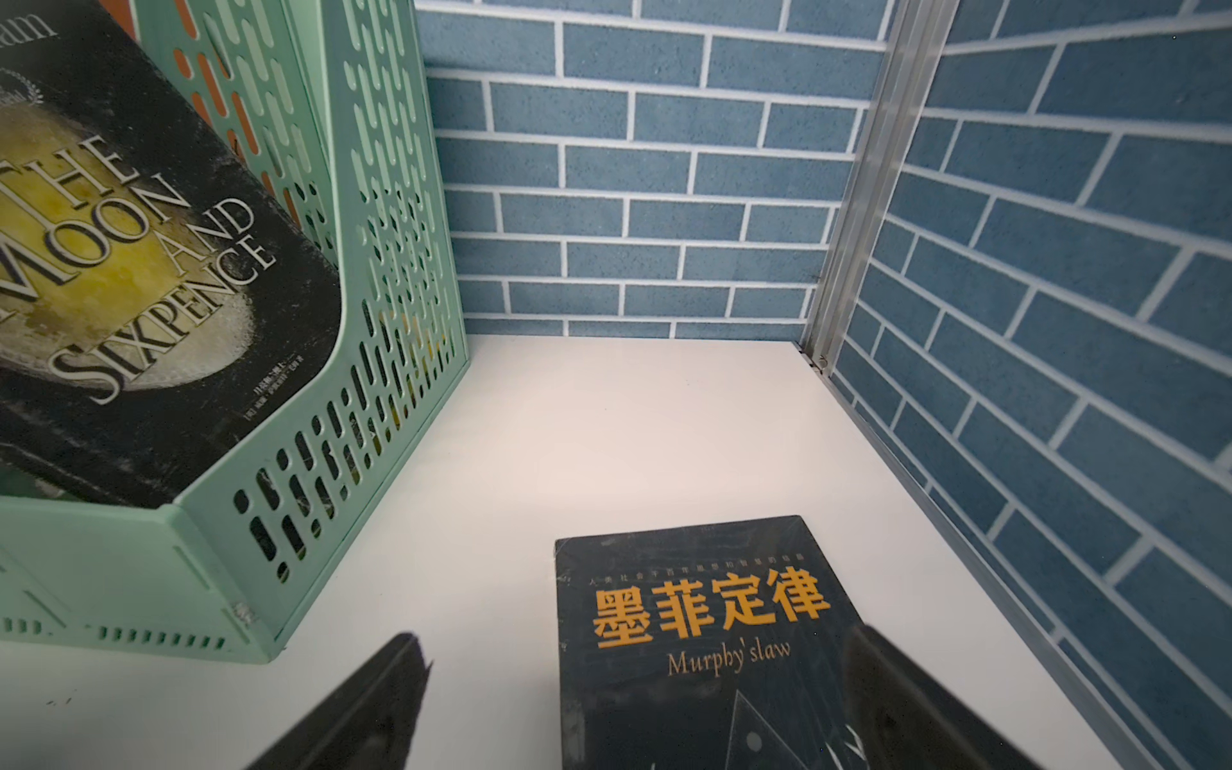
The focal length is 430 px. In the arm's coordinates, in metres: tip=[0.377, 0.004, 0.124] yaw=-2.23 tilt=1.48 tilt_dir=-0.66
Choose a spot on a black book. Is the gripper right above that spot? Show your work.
Black book: at (699, 634)
Going straight down, the gripper lands: below the picture
Gap right in the picture ~ 0.041 m
Gap up in the picture ~ 0.066 m
Picture right, in the arm's axes = (cos(yaw), sin(yaw)) = (cos(-2.23), sin(-2.23)) = (-0.612, -0.790)
Picture up, in the arm's axes = (-sin(yaw), cos(yaw)) = (0.790, -0.612)
Move = gap right * picture right + gap up * picture up = 0.041 * (-0.612, -0.790) + 0.066 * (0.790, -0.612) = (0.027, -0.073) m
Target = tip + move = (0.377, 0.004) + (0.027, -0.073) = (0.404, -0.069) m
Length of the move = sqrt(0.027**2 + (-0.073)**2) = 0.078 m
Lined up (within 0.02 m)? 0.078 >= 0.02, so no
